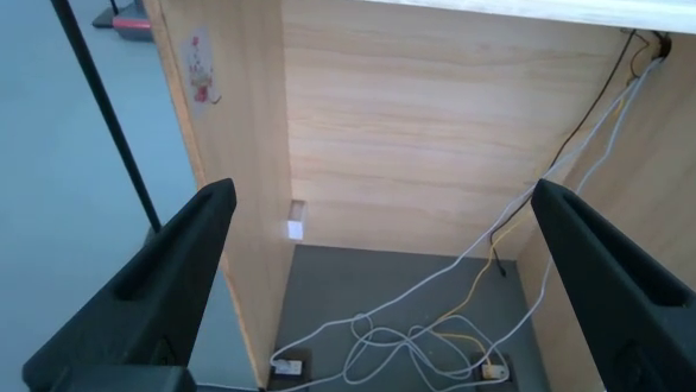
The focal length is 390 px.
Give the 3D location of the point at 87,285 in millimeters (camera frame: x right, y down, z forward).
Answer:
(-764, 265, 1187)

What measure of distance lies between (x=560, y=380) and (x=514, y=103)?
72.6 centimetres

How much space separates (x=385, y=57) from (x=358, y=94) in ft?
0.344

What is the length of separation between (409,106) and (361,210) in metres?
0.370

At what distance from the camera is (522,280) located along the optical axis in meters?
1.257

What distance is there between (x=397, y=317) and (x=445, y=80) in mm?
676

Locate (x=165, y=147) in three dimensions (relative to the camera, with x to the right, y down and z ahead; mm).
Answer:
(-632, -165, 1413)

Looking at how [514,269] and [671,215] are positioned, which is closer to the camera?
[671,215]

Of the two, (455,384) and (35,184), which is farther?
(35,184)

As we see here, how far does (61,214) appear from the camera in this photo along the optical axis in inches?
52.05

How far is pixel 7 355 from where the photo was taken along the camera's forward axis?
1051 millimetres

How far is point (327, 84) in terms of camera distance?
901 millimetres

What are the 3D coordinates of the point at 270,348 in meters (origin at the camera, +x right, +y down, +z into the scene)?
(-0.197, 0.393, 1.017)

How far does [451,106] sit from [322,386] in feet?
2.551

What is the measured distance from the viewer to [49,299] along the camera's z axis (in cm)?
115.7

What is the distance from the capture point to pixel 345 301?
1183 mm

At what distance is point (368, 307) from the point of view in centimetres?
117.5

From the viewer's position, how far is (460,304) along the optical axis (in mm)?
1191

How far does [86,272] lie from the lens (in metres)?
1.210

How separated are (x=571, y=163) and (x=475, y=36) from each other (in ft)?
1.475

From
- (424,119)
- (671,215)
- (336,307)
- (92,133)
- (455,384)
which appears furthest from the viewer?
(92,133)

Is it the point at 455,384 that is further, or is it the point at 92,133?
the point at 92,133

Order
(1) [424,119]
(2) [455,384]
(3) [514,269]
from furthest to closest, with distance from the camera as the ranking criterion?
(3) [514,269] → (2) [455,384] → (1) [424,119]
